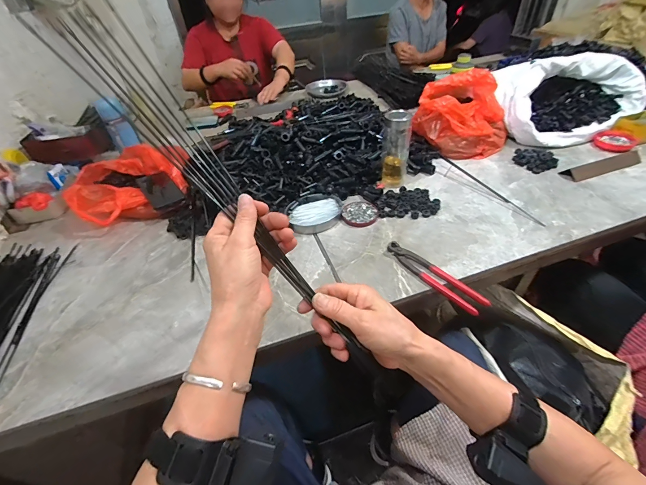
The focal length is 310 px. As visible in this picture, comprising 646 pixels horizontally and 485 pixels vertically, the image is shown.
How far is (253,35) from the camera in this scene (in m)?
1.402

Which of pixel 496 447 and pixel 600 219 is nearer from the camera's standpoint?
pixel 496 447

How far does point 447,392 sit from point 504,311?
485 millimetres

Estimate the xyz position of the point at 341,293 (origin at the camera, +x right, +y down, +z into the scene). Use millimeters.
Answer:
(21, 57, 351)

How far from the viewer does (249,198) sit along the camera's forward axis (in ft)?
1.085

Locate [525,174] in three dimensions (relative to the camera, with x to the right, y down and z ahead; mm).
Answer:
(519, -175, 806)

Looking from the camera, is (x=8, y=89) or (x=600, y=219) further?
(x=8, y=89)

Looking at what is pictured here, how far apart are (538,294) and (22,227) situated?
1.274m

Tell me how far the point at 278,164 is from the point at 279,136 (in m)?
0.115

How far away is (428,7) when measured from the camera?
1.642 meters

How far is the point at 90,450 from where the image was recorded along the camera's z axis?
0.751 m

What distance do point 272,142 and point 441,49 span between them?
4.568 ft

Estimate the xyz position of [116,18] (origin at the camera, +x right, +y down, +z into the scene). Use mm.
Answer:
(-1007, -1092, 1538)

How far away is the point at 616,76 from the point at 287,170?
955 millimetres

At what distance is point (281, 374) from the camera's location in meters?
1.020

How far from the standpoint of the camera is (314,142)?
2.858 feet

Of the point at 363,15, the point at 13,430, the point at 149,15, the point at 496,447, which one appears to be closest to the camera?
the point at 496,447

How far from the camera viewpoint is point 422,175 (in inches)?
33.01

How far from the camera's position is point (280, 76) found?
128.0cm

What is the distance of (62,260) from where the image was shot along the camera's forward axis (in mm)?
668

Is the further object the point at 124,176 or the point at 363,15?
the point at 363,15

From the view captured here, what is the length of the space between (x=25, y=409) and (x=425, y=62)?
82.01 inches

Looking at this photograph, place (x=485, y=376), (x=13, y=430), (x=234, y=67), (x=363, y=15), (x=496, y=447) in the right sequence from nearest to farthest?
(x=496, y=447), (x=485, y=376), (x=13, y=430), (x=234, y=67), (x=363, y=15)
